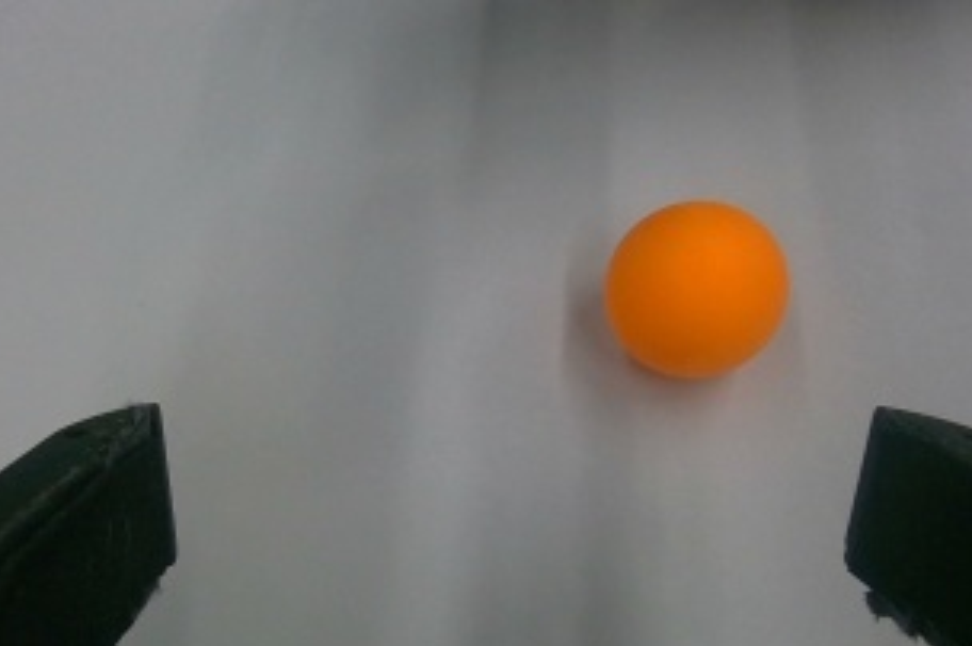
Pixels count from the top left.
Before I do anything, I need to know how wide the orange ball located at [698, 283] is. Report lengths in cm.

4 cm

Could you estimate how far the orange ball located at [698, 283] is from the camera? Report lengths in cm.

14 cm

